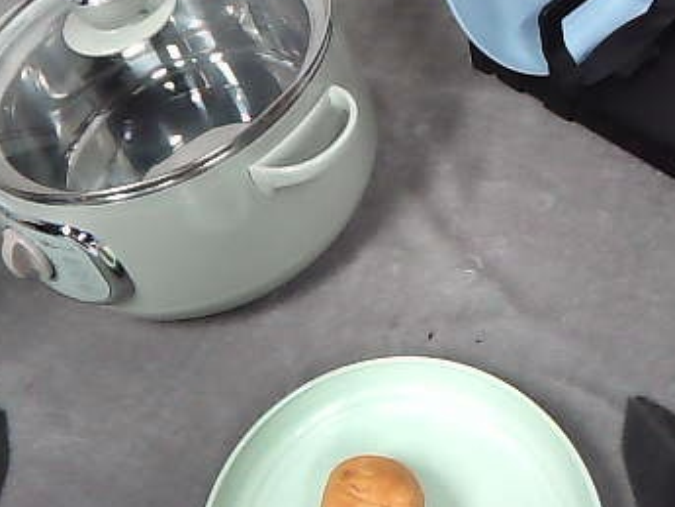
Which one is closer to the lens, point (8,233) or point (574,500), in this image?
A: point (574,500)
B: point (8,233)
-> A: point (574,500)
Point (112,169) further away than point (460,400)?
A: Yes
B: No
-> A: Yes
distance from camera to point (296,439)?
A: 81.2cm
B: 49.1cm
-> B: 49.1cm
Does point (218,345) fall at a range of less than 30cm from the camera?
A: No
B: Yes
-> A: No
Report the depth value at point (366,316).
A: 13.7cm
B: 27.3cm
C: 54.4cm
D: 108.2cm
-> C: 54.4cm
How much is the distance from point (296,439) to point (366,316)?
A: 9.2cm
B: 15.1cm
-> A: 9.2cm
